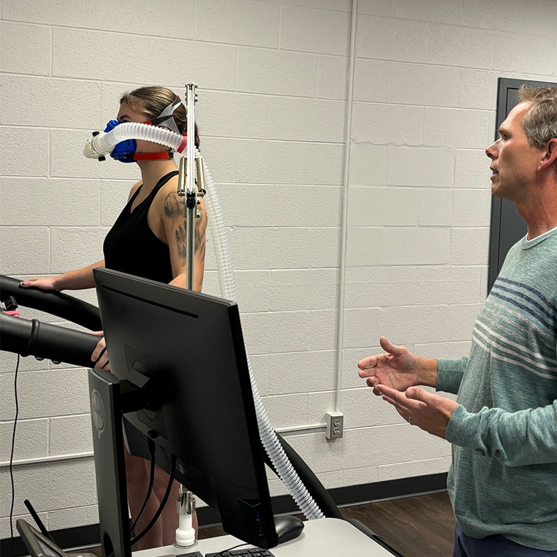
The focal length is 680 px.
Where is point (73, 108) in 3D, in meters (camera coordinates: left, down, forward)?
(0.82, -0.68, 2.72)

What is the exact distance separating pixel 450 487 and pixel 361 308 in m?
1.75

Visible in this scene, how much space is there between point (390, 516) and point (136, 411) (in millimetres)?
2429

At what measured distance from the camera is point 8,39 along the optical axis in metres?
2.60

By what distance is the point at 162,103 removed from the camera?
7.27ft

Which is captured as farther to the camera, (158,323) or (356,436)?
(356,436)

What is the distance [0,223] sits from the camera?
2.68 metres

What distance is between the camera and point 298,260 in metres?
3.14

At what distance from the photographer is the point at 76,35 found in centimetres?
269

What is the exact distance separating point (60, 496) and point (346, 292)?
154 cm

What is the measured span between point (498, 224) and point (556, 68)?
0.88 m

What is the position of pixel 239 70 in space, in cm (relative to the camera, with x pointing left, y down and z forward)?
(17, -90, 295)

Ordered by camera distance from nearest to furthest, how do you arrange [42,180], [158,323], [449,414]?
[158,323], [449,414], [42,180]

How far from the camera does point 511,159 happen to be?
147 centimetres

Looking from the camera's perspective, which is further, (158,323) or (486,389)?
(486,389)

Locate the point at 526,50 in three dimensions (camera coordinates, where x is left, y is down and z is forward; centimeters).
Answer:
(-125, -115, 345)

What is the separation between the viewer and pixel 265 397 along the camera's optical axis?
315cm

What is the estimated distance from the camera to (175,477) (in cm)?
114

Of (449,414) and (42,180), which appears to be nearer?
(449,414)

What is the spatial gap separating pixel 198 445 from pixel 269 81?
90.6 inches

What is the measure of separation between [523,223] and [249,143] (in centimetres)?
151

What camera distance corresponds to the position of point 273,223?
3084 mm

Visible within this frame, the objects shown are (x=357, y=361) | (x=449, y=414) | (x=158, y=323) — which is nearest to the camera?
(x=158, y=323)
